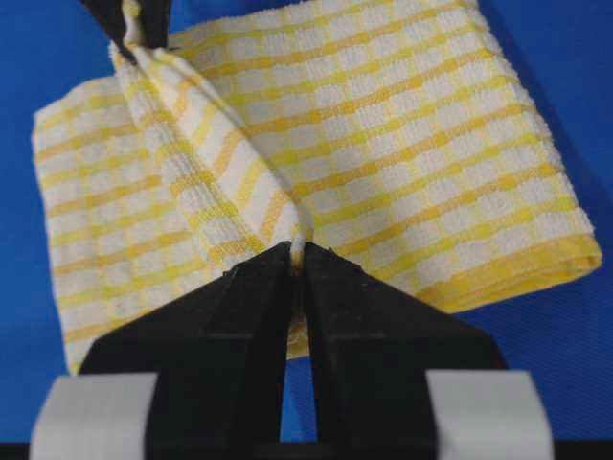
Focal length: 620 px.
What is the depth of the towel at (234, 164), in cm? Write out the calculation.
Actual span: about 18.9 cm
Edges: (42, 195), (540, 117)
Span in the image = sqrt((540 - 42)^2 + (195 - 117)^2) = 504 px
Distance = focal length * actual span / span in the image = 620 * 18.9 / 504 = 23.2 cm
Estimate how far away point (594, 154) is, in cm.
22.7
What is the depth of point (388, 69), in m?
0.236
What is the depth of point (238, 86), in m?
0.244
